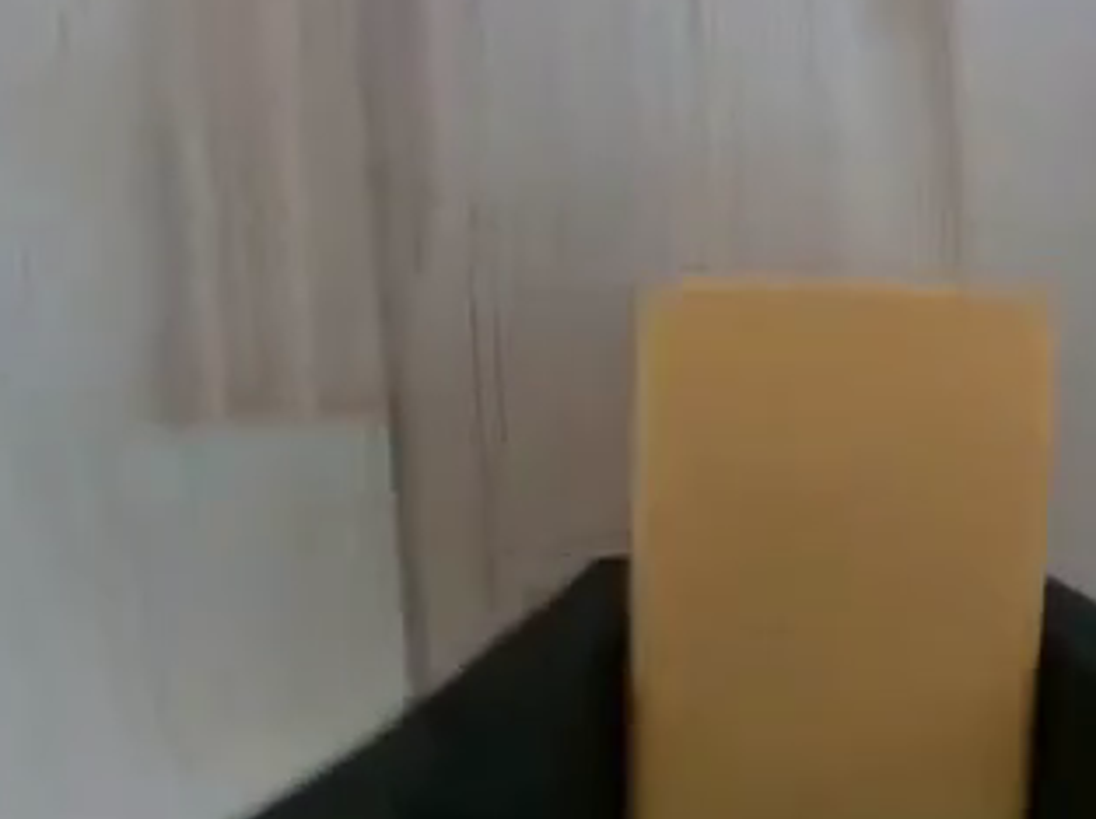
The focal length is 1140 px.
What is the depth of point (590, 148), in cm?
10.3
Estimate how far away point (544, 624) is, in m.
0.089
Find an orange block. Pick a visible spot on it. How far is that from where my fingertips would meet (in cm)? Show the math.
Where the fingertips would meet: at (799, 613), depth ≈ 11.0 cm
Orange block: at (842, 400), depth ≈ 8.2 cm
Forward = object depth - fingertip depth = 8.2 - 11.0 = -2.8 cm
Right of the fingertips ≈ 0.1 cm
Down from the fingertips ≈ -2.0 cm
Distance = √(forward² + right² + down²) = √((-2.8)² + 0.1² + (-2.0)²) = 3.4 cm
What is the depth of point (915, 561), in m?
0.083
